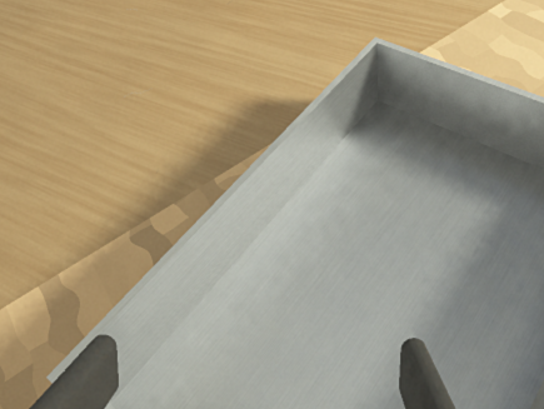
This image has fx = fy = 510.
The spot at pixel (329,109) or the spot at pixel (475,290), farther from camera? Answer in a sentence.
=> Comparing the spot at pixel (329,109) with the spot at pixel (475,290), the object at greater depth is the spot at pixel (329,109).
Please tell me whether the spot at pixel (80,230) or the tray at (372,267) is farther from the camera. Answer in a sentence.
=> Given the spot at pixel (80,230) and the tray at (372,267), the farther one from the lens is the spot at pixel (80,230).
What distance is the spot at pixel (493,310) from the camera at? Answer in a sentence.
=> The camera depth at the spot at pixel (493,310) is 15.0 centimeters.
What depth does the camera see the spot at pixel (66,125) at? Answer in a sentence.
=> Along the camera's viewing axis, the spot at pixel (66,125) is 23.6 centimeters out.
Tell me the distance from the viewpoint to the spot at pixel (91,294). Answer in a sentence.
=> The range from the camera to the spot at pixel (91,294) is 18.2 centimeters.
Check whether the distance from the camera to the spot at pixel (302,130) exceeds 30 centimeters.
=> No
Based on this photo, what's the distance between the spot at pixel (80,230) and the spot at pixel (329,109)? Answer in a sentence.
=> distance from the spot at pixel (80,230) to the spot at pixel (329,109) is roughly 10.4 centimeters
